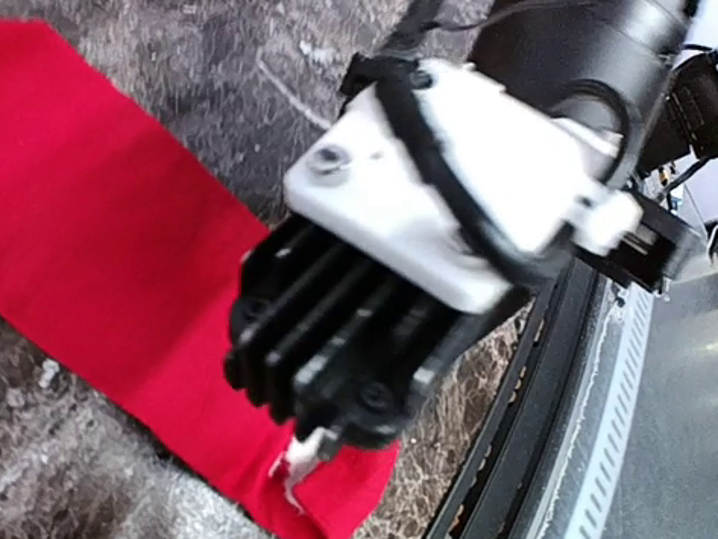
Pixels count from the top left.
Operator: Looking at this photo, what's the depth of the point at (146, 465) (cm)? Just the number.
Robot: 13.0
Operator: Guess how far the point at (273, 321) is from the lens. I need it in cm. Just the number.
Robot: 6.8
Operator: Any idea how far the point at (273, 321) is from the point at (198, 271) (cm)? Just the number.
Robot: 9.2
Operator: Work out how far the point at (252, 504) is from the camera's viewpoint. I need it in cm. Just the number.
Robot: 14.0
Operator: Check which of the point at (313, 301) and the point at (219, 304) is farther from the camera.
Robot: point at (219, 304)
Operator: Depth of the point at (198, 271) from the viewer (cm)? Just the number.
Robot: 15.2
